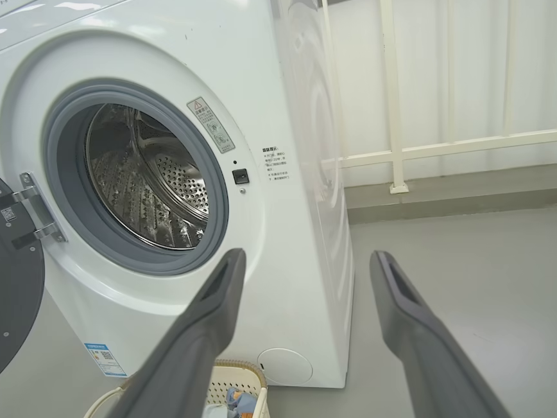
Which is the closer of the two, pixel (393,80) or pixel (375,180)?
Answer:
Pixel (393,80).
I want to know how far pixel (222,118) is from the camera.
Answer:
Roughly 16.6 in.
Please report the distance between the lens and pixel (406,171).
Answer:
Roughly 50.5 in.
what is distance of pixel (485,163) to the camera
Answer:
Roughly 47.3 in.
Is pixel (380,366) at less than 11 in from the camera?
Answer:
No.
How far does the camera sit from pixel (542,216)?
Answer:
Roughly 38.7 in.
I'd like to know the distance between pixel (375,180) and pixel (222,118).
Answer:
Roughly 38.8 in.
